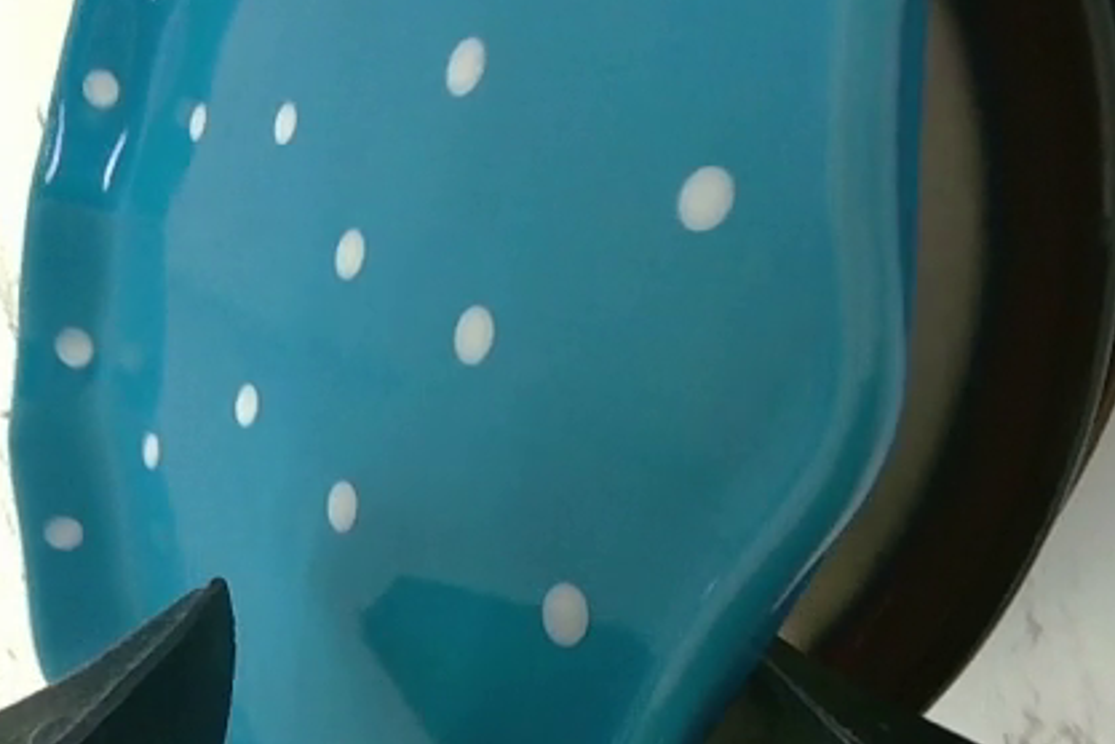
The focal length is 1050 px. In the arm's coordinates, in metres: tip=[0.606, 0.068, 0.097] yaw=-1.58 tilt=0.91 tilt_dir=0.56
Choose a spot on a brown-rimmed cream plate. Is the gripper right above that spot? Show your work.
Brown-rimmed cream plate: pixel (1044, 335)
Where the gripper would land: (449, 613)
Error right in the picture ≈ 0.070 m
Error up in the picture ≈ 0.039 m
Picture right, in the arm's axes = (cos(yaw), sin(yaw)) = (cos(-1.58), sin(-1.58)) = (-0.009, -1.000)
Picture up, in the arm's axes = (-sin(yaw), cos(yaw)) = (1.000, -0.009)
Move = error right × picture right + error up × picture up = 0.070 × (-0.009, -1.000) + 0.039 × (1.000, -0.009) = (0.038, -0.070) m
Target = tip + move = (0.606, 0.068) + (0.038, -0.070) = (0.644, -0.002) m
Distance to move = √(0.038² + (-0.070)²) = 0.080 m
Lined up (within 0.02 m)? 0.080 ≥ 0.02, so no
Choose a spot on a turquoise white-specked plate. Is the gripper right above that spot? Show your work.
Turquoise white-specked plate: pixel (469, 226)
Where the gripper would land: (449, 613)
Error right in the picture ≈ -0.001 m
Error up in the picture ≈ 0.054 m
Picture right, in the arm's axes = (cos(yaw), sin(yaw)) = (cos(-1.58), sin(-1.58)) = (-0.009, -1.000)
Picture up, in the arm's axes = (-sin(yaw), cos(yaw)) = (1.000, -0.009)
Move = error right × picture right + error up × picture up = -0.001 × (-0.009, -1.000) + 0.054 × (1.000, -0.009) = (0.054, 0.001) m
Target = tip + move = (0.606, 0.068) + (0.054, 0.001) = (0.660, 0.069) m
Distance to move = √(0.054² + 0.001²) = 0.054 m
Lined up (within 0.02 m)? 0.054 ≥ 0.02, so no
